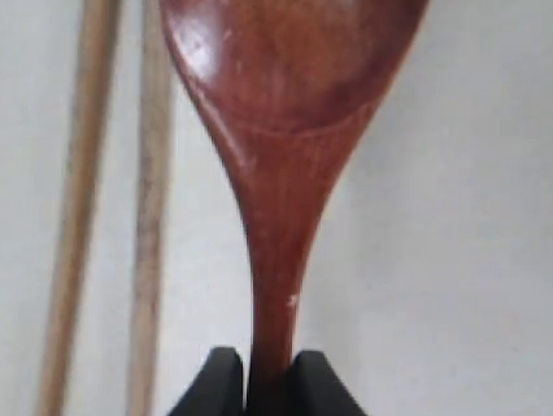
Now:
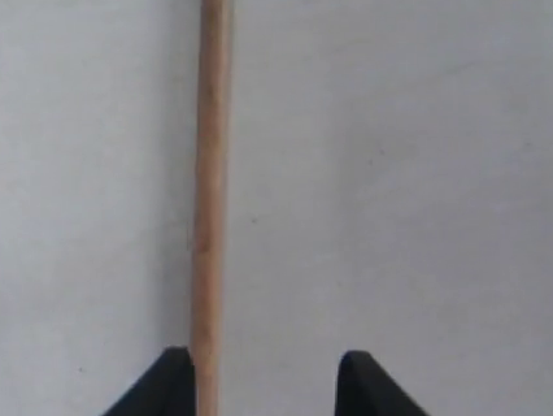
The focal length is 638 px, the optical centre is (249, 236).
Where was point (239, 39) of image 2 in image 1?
[163, 277]
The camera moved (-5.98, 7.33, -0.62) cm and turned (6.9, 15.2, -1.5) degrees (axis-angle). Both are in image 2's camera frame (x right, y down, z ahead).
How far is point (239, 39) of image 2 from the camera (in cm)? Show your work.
Match in image 1: (163, 277)
Lens distortion: small
With the camera's turn undone = (163, 277) rotated by (-6.9, -15.2, 1.5) degrees = (-26, 357)
Parallax in y = 357 − 39 = 318 px
Pixels from centre = 357 − 236 = 121 px
Depth = (focal length × move down − pixels from centre × move ahead) ÷ parallax = (638 × 7.33 − 121 × (-0.62)) ÷ 318 = (4676.54 − (-75.02)) ÷ 318 = 4751.56 ÷ 318 = 14.9 cm
